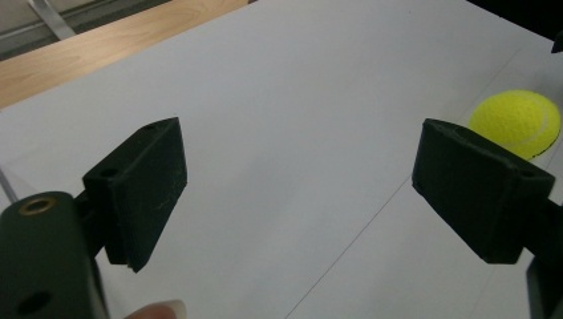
Would you say pixel (296, 96) or pixel (462, 258) is farther from the camera? Tell me briefly. Between pixel (462, 258) and pixel (296, 96), the one that lies farther from the camera is pixel (296, 96).
Can you see the ball? Yep.
